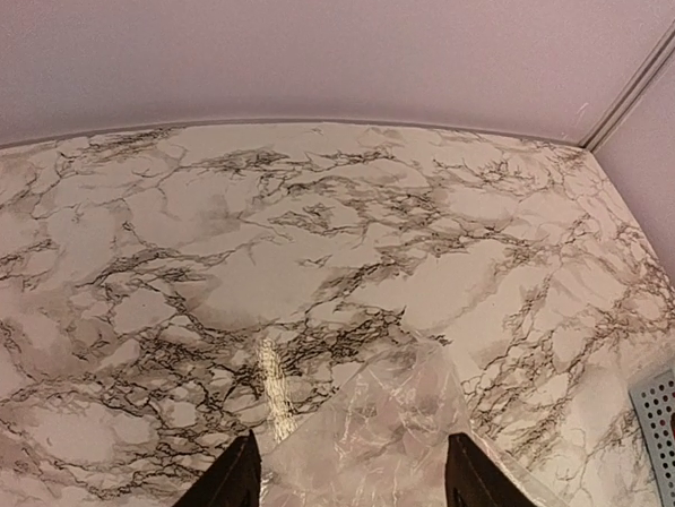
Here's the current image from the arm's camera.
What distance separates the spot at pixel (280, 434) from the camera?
Roughly 28.0 cm.
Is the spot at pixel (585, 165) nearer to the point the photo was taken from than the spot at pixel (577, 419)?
No.
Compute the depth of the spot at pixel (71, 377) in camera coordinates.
Roughly 25.7 cm.
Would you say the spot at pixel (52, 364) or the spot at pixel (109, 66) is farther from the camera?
The spot at pixel (109, 66).
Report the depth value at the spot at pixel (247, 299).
Roughly 33.7 cm.
